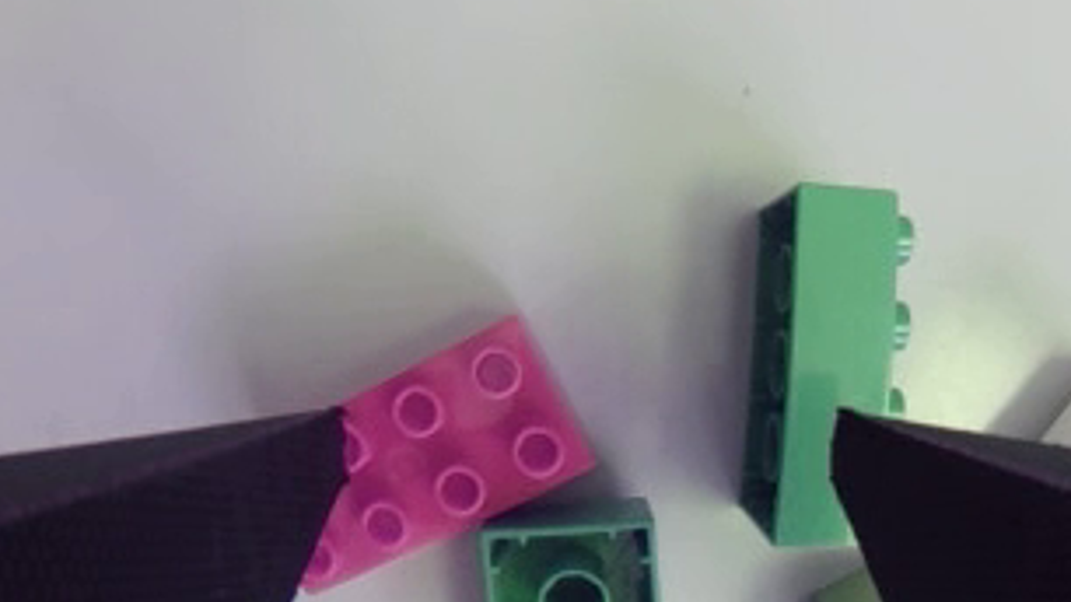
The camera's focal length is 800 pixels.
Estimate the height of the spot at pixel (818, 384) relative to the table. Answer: 3.2 cm
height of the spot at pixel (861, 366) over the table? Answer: 3.2 cm
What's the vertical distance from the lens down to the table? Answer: 16.2 cm
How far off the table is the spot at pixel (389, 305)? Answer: 0.0 cm
